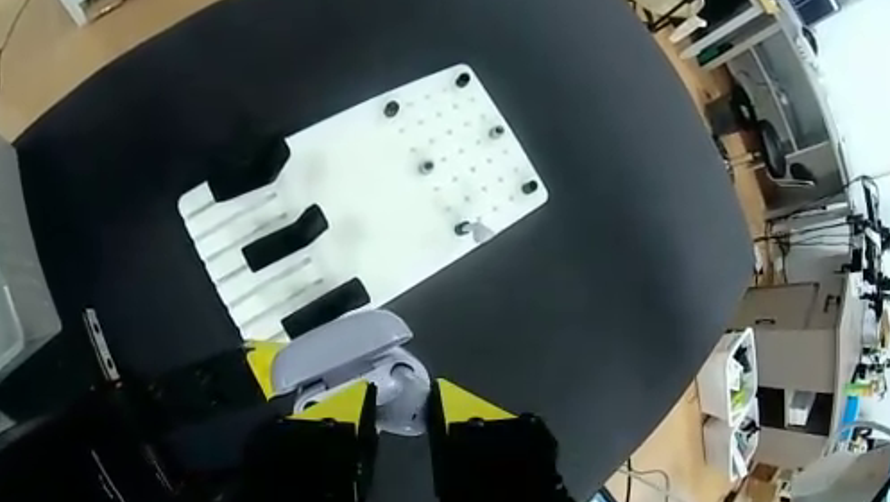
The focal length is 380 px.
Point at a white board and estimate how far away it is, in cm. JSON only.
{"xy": [394, 210], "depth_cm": 30.8}
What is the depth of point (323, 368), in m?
0.111
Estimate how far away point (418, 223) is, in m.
0.312
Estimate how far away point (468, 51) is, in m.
0.350
